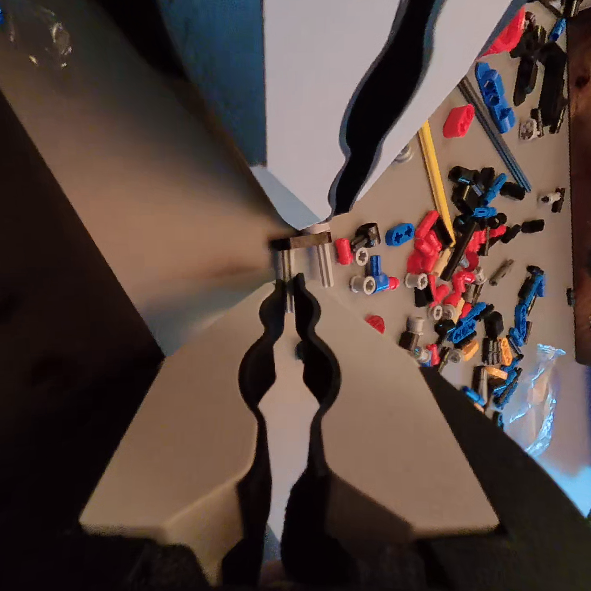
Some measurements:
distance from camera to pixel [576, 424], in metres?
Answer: 0.401
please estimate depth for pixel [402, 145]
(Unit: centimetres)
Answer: 12.1
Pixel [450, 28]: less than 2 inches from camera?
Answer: No.
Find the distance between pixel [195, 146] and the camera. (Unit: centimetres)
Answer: 13.1
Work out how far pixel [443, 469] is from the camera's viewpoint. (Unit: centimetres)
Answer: 7.0
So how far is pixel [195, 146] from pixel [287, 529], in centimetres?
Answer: 14.5
